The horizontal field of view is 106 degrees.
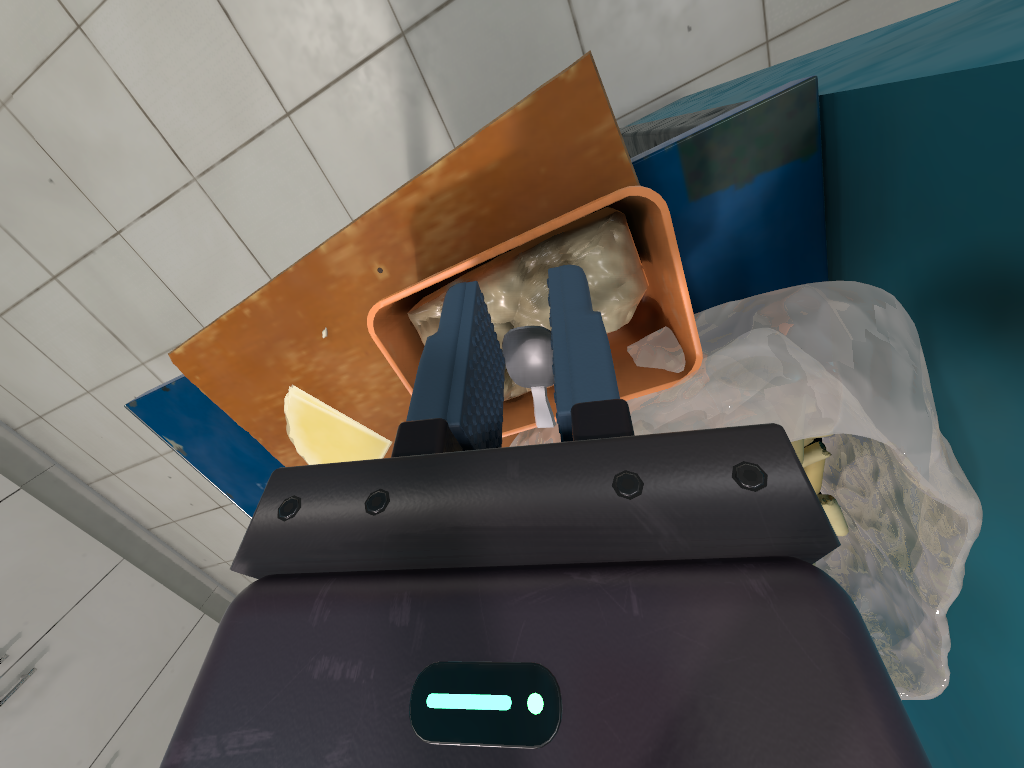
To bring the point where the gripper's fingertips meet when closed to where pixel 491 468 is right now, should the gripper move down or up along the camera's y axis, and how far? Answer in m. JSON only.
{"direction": "down", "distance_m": 0.036}

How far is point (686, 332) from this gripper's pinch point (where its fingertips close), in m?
0.078

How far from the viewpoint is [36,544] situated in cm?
138.1

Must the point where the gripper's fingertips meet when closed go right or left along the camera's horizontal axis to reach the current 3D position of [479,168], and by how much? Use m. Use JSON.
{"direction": "left", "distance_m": 0.019}

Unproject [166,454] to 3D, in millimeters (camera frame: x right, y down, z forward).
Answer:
(-1292, 264, 1447)

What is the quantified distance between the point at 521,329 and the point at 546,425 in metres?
0.046

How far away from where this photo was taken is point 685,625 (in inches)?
1.89

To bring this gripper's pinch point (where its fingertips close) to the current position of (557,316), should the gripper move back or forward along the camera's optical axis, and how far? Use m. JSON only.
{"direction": "back", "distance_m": 0.030}

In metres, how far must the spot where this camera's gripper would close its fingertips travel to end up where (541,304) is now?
0.036

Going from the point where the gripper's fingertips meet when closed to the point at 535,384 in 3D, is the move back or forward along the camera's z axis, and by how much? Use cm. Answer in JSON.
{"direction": "forward", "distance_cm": 1.9}

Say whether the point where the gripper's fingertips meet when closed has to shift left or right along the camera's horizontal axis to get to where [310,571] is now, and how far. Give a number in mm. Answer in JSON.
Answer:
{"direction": "left", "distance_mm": 38}

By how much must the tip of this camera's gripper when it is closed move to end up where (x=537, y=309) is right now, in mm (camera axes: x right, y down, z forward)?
(7, -10, 34)

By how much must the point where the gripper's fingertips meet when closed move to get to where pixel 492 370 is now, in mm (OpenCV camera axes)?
(-10, 17, -9)

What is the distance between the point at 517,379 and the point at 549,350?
1.7 centimetres

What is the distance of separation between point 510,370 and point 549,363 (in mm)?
15

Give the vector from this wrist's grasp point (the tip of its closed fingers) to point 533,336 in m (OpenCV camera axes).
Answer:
(0.004, 0.004, 0.008)

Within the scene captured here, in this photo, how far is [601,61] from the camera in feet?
2.403

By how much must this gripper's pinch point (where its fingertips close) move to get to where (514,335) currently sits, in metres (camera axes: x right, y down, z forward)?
(-0.003, 0.004, 0.008)

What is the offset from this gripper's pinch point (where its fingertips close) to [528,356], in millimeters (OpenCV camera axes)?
(2, 11, 15)

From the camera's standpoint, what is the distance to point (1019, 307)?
0.122 metres
